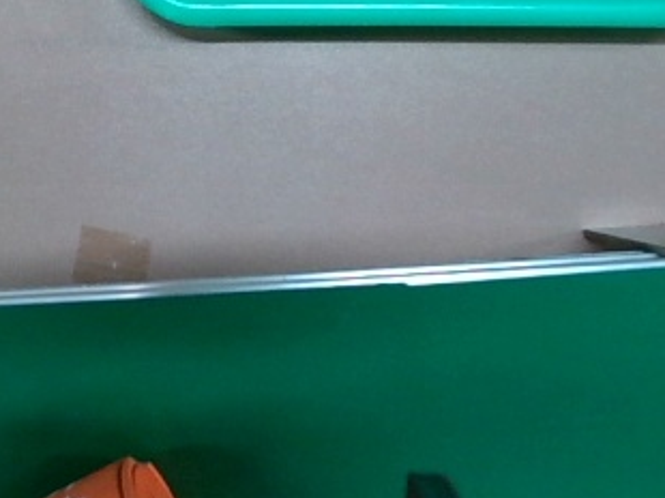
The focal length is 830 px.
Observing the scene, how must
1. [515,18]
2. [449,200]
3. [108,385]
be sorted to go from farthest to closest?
[449,200]
[515,18]
[108,385]

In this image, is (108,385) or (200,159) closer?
(108,385)

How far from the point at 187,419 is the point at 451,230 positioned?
0.134 m

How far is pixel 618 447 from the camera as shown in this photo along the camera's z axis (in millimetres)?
287

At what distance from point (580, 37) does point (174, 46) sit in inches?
6.29

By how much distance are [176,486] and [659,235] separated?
0.202 m

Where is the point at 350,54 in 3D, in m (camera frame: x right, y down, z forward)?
(0.007, -0.077, 0.327)

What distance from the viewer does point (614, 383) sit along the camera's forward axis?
0.931 feet

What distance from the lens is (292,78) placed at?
0.326 metres

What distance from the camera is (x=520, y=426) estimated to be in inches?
11.10

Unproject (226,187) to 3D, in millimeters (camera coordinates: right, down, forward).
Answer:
(-43, -25, 329)

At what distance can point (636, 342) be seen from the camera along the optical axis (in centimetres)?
28.3

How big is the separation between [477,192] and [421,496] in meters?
0.211

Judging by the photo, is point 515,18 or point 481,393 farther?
point 515,18

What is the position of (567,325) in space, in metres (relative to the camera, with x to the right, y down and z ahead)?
(0.074, 0.024, 0.279)

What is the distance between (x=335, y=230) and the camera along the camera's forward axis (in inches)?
13.23

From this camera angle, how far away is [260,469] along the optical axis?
0.274 meters

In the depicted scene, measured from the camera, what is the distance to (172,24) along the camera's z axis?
0.317 meters

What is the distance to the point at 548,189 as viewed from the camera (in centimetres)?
34.3

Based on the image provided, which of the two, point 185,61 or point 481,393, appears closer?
point 481,393

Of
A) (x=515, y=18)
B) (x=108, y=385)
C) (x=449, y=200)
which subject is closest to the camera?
(x=108, y=385)

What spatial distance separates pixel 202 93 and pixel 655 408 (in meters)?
0.194
